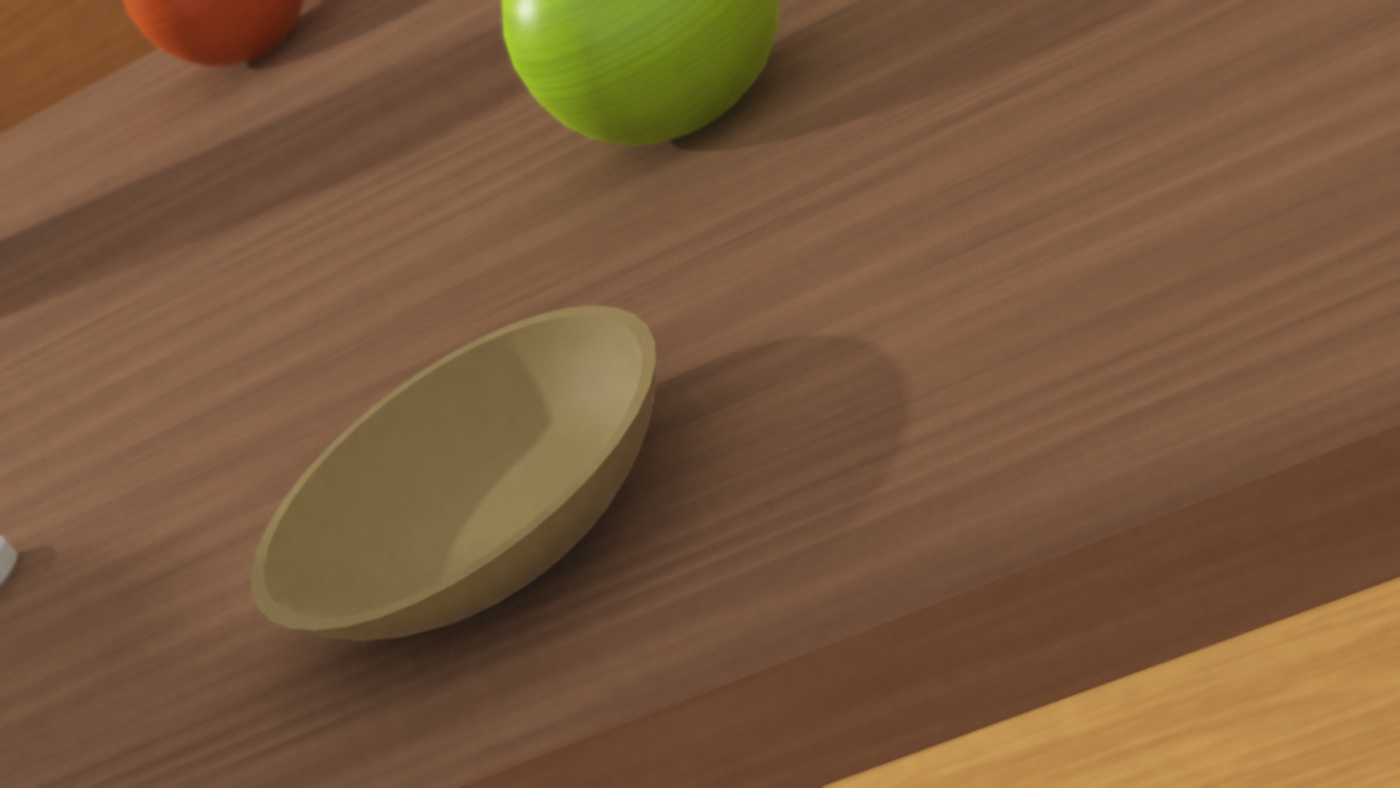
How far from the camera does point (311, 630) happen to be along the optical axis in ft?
1.373

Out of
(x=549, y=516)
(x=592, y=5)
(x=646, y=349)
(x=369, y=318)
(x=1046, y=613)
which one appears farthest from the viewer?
(x=369, y=318)

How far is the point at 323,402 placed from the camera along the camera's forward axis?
0.554 metres

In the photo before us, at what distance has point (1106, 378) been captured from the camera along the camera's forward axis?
1.266 ft

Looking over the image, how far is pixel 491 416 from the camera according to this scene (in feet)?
1.568

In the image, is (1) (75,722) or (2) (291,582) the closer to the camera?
(2) (291,582)

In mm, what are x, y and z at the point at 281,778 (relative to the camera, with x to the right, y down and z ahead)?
(-76, 70, 424)

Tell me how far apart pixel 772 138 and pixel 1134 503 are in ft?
0.672

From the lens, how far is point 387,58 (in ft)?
2.479

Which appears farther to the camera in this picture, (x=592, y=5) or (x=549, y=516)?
(x=592, y=5)

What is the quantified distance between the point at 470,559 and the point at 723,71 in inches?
6.00

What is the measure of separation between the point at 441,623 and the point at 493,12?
355 millimetres

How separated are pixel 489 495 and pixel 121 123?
0.464 meters

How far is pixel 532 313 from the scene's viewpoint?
53.1 centimetres

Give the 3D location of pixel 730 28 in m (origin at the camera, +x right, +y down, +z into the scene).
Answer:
(0.007, -0.084, 0.536)

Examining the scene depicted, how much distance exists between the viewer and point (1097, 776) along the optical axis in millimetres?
1281

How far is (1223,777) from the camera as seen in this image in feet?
4.035

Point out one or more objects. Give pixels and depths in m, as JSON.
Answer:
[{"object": "bowl", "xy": [462, 480], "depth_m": 0.472}]
